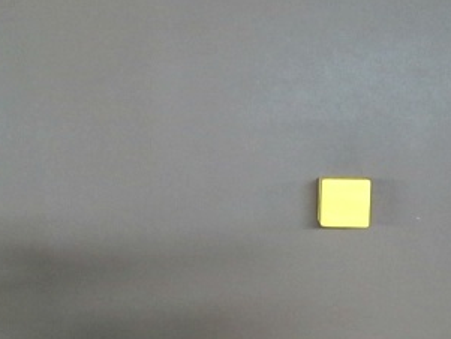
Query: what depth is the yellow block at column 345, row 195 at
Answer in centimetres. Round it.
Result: 61 cm.
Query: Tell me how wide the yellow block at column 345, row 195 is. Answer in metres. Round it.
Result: 0.06 m.
